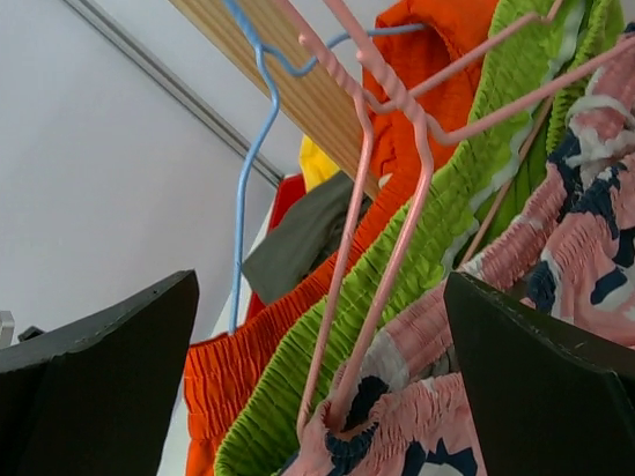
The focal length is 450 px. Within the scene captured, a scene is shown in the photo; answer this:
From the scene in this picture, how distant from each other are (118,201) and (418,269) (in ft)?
2.400

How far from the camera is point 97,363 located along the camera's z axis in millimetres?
87

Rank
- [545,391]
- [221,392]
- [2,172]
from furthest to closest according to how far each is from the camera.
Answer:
1. [2,172]
2. [221,392]
3. [545,391]

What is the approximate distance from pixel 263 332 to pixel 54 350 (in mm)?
144

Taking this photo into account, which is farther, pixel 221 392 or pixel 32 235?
pixel 32 235

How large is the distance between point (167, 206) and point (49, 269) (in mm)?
242

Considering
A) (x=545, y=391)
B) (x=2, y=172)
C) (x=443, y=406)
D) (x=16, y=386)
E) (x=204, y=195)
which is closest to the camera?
(x=16, y=386)

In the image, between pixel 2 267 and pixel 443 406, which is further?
pixel 2 267

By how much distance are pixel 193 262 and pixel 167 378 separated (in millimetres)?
842

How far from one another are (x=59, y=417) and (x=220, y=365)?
0.137 m

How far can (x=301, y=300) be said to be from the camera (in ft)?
0.746

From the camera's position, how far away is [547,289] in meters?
0.179

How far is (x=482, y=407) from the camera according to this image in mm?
121

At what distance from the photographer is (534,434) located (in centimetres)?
9.4

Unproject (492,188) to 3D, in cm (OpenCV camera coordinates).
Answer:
(8.9, -2.6, 22.4)

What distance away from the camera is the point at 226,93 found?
2.708 ft

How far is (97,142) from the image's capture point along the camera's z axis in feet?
2.559

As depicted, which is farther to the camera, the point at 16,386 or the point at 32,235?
the point at 32,235

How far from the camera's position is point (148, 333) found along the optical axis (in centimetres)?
10.8

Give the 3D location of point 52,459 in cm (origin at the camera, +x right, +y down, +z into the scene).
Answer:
(-4.5, 3.8, 7.5)

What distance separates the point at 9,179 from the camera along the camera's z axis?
2.252ft

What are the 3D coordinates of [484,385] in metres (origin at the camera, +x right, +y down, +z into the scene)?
(0.045, 0.039, 0.119)

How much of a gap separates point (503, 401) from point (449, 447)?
64 millimetres
